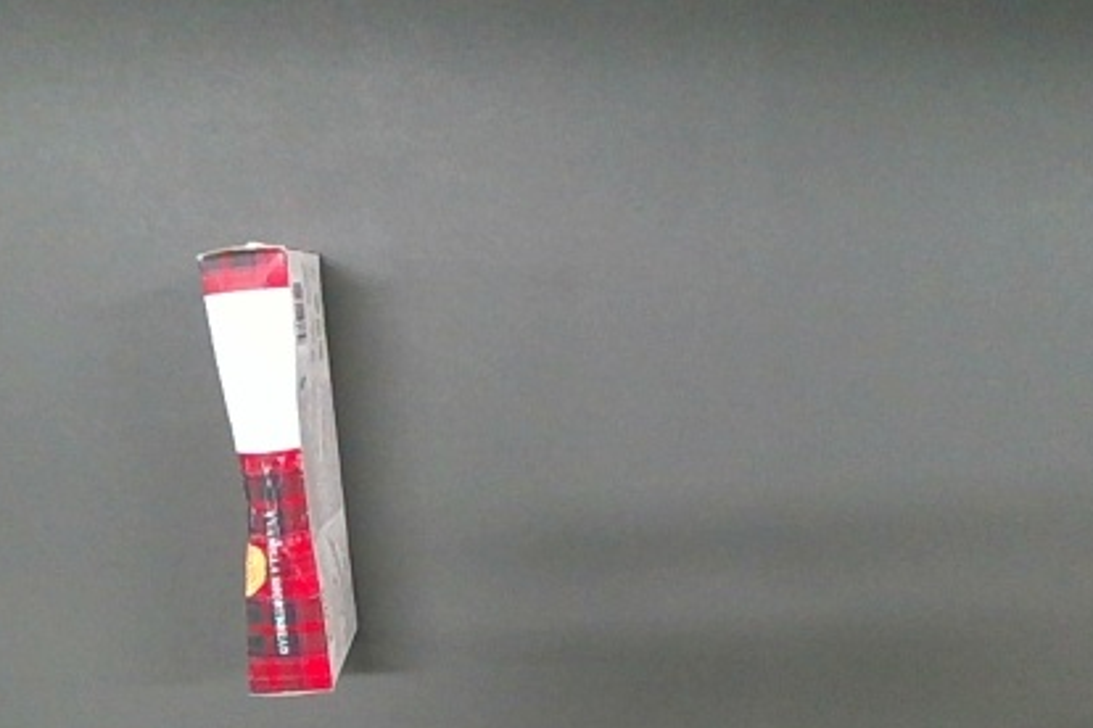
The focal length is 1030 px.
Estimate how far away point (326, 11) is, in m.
0.502
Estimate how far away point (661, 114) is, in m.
0.511
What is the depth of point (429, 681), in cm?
57.2
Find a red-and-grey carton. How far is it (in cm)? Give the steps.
Location: (281, 473)
Endpoints: (256, 243), (306, 691)
Size in pixels = √((306 - 256)² + (691 - 243)²) = 451 px
Physical size ≈ 21.0 cm
Distance = focal length · physical size / size in pixels = 1030 · 21.0 / 451 = 48.0 cm
